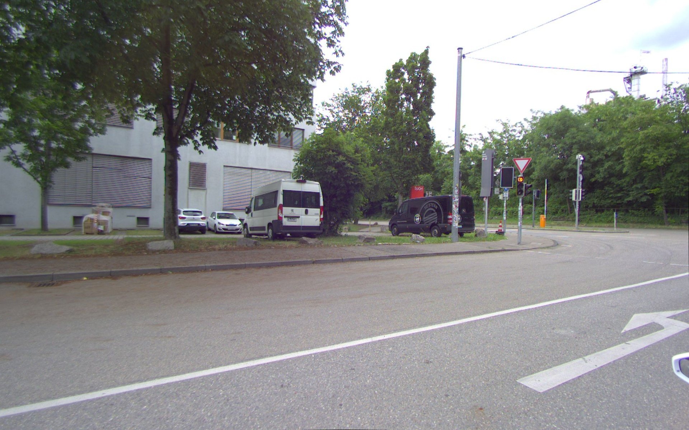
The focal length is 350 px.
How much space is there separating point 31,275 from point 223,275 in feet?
12.4

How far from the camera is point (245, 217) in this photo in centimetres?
1732

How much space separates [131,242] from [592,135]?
1624 inches

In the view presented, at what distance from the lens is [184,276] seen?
25.7ft

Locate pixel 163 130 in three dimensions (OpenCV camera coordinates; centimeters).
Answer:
(-622, -283, 1198)

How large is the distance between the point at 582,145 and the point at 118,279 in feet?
151

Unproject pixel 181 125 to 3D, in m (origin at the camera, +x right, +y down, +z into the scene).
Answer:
(-6.57, -3.51, 13.96)

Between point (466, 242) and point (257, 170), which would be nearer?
point (466, 242)

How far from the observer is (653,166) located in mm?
33798

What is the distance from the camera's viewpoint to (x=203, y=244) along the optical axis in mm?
11627

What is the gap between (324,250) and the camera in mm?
11849

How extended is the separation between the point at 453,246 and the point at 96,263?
11.7 meters

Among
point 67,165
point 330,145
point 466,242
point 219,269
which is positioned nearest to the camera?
point 219,269

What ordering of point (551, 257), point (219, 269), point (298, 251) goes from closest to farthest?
1. point (219, 269)
2. point (298, 251)
3. point (551, 257)

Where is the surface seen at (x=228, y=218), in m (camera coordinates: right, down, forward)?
(-8.16, 0.04, 24.30)

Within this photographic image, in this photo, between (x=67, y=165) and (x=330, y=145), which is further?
(x=67, y=165)

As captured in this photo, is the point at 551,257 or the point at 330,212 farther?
the point at 330,212

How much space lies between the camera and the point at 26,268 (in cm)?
751

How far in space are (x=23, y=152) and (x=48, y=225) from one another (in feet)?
16.8

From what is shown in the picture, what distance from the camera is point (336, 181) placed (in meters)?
17.7

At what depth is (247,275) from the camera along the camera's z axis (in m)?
8.11

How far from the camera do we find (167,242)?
11.0 metres

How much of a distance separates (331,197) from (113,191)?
55.0ft
